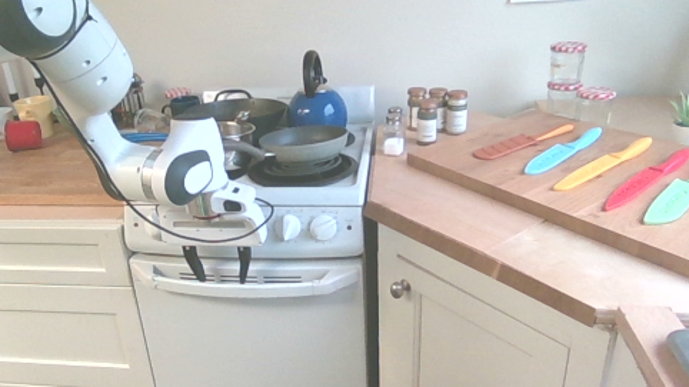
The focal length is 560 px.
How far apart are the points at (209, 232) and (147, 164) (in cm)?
21.1
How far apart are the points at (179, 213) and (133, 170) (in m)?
0.17
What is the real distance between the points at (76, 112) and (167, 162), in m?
0.16
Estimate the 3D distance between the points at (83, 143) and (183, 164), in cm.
15.6
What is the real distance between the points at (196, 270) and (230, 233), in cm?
12.7
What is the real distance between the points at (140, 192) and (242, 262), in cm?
26.1
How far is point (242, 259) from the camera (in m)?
1.07
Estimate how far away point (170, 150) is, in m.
0.90
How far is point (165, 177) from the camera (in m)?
0.88
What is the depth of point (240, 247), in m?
1.05
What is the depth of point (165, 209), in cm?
104.7
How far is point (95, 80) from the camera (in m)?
0.71
